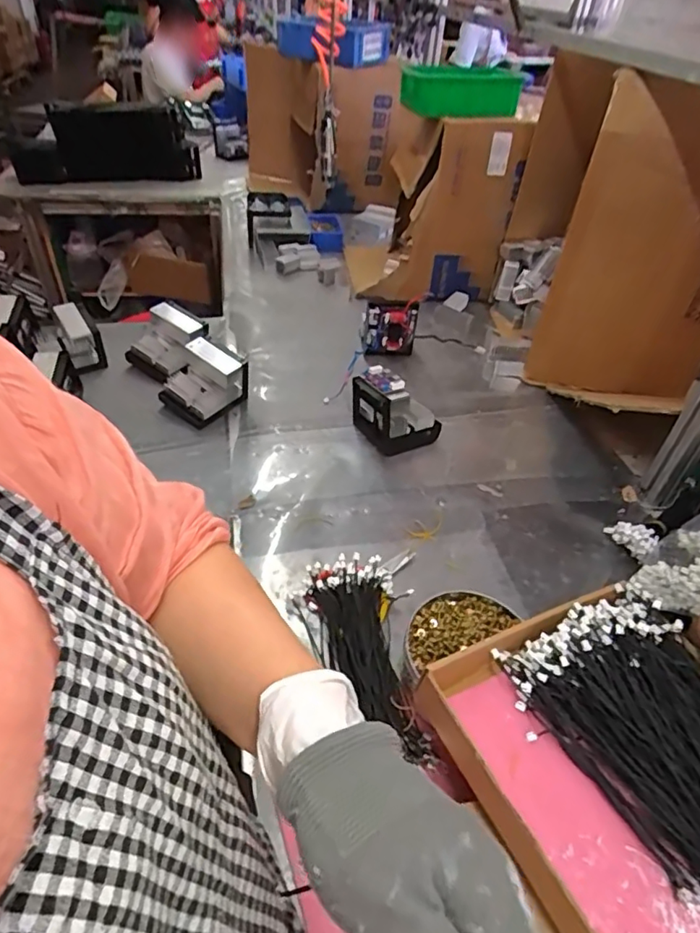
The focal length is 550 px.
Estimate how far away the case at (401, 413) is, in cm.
94.8
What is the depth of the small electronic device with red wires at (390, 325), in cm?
114.2
